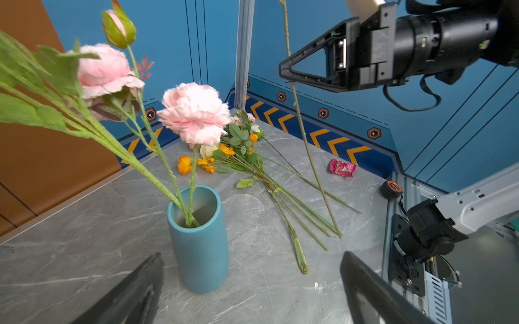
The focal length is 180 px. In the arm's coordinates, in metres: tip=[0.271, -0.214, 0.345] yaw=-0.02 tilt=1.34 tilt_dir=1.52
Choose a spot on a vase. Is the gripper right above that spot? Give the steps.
Vase: at (198, 238)
Spot straight below the gripper: below the picture
Error right in the picture ~ -0.054 m
Error up in the picture ~ 0.080 m
Picture right, in the arm's axes = (cos(yaw), sin(yaw)) = (cos(-0.02), sin(-0.02)) = (1.000, -0.020)
Picture up, in the arm's axes = (-sin(yaw), cos(yaw)) = (0.020, 1.000)
Move = error right * picture right + error up * picture up = -0.054 * (1.000, -0.020) + 0.080 * (0.020, 1.000) = (-0.052, 0.081) m
Goal = tip + move = (0.271, -0.214) + (-0.052, 0.081) = (0.219, -0.133) m
Length of the move = sqrt((-0.052)**2 + 0.081**2) = 0.096 m
Lined up (within 0.02 m)? 0.096 >= 0.02, so no
